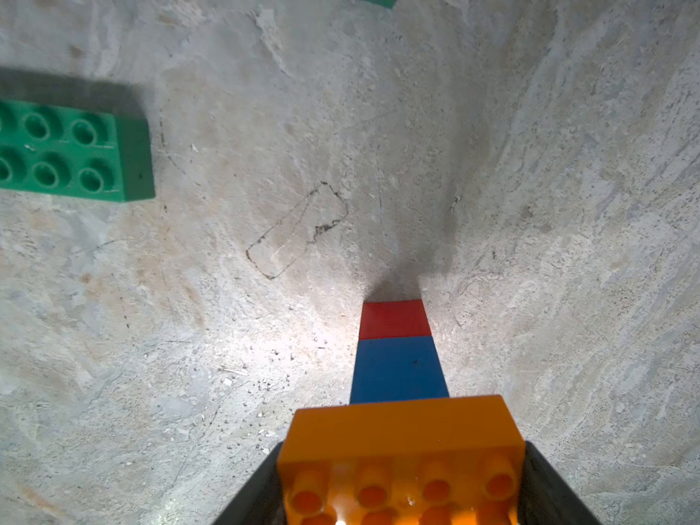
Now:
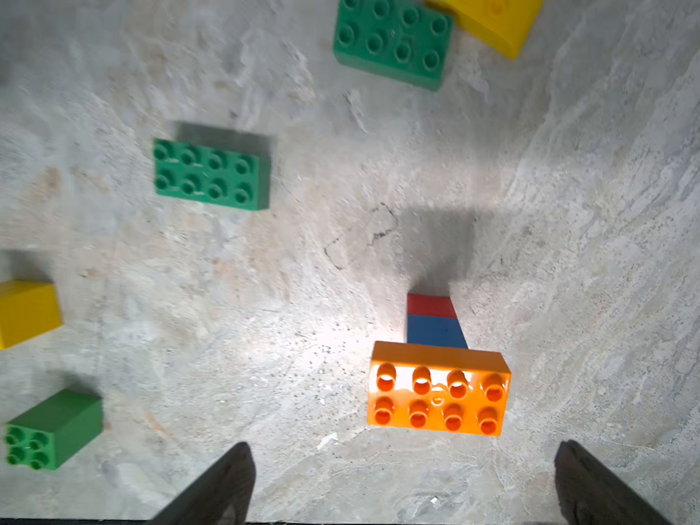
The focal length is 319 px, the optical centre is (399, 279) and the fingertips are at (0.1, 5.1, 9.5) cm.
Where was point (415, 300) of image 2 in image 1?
[371, 315]
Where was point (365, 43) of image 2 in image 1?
out of view
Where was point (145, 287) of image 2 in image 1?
out of view
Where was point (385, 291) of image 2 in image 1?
[337, 305]
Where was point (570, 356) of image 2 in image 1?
[582, 370]
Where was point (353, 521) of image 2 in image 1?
out of view
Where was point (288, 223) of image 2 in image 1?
[188, 218]
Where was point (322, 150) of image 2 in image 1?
[226, 105]
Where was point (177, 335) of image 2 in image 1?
[47, 384]
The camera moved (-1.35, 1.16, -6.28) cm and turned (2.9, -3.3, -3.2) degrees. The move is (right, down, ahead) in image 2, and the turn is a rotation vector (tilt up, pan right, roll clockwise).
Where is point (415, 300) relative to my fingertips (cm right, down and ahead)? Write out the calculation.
Match in image 1: (371, 315)
Lens distortion: small
Corrected for the turn = (371, 315) rotated by (-2.9, 3.3, 3.2) degrees = (387, 330)
Disparity in y = 330 - 300 = 30 px
Pixels from centre = 330 - 279 = 51 px
Depth = (focal length * move down - pixels from centre * move ahead) / disparity = (319 * 1.16 - 51 * (-6.28)) / 30 = (370.04 - (-320.28)) / 30 = 690.32 / 30 = 23.0 cm
Right of the camera = (x - centre x) * depth / focal length = (415 - 399) * 23.0 / 319 = 1.2 cm
Down from the camera = (y - centre y) * depth / focal length = (300 - 279) * 23.0 / 319 = 1.5 cm
Offset = (right, down, depth) - fingertips = (1.2, 1.5, 23.0) - (0.1, 5.1, 9.5) = (1.1, -3.6, 13.5) cm
Between the fingers? no
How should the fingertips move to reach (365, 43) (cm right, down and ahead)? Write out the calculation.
Match in image 1: out of view, so can't triangulate
Depth by eye ~ 17.9 cm
Right of the camera ~ -1.9 cm
Down from the camera ~ -12.4 cm
Offset = (right, down, depth) - fingertips = (-1.9, -12.4, 17.9) - (0.1, 5.1, 9.5) = (-2.0, -17.5, 8.4) cm
Between the fingers? no
